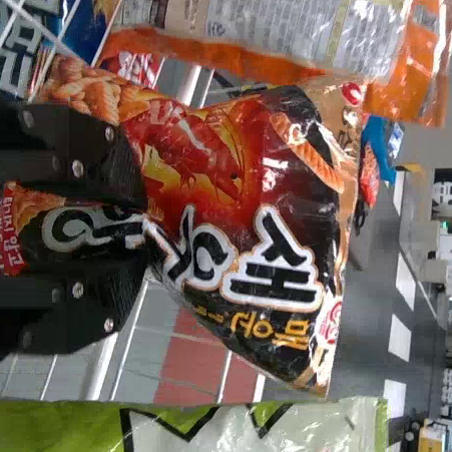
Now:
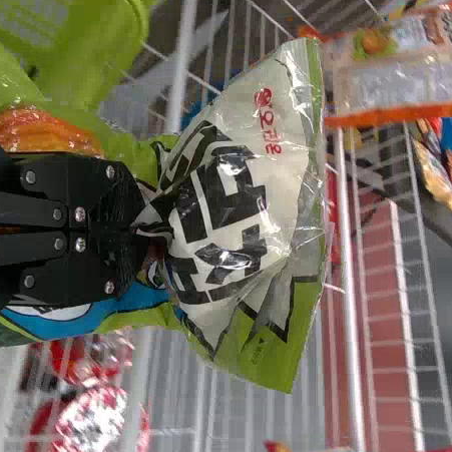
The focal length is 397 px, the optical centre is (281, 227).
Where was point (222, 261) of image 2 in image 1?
moved
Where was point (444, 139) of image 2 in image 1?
[366, 132]
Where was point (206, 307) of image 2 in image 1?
moved
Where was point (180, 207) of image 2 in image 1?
moved
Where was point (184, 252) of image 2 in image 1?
moved
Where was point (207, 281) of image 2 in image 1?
moved
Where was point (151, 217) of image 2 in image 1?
moved
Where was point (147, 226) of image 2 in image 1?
moved
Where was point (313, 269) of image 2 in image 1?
moved
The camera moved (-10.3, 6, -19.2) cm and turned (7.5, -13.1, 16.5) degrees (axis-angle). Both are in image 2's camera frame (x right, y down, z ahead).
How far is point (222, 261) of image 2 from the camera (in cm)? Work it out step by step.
Same point in image 1: it moved, so can't triangulate
Depth ≈ 15.4 cm
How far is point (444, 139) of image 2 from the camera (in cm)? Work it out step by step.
Same point in image 1: (366, 132)
Lens distortion: small
Corrected for the turn = (366, 132) rotated by (-7.5, 13.1, -16.5) degrees = (437, 146)
Parallax in x = 437 − 444 = -7 px, too small to triangulate
Depth ≈ 146.5 cm
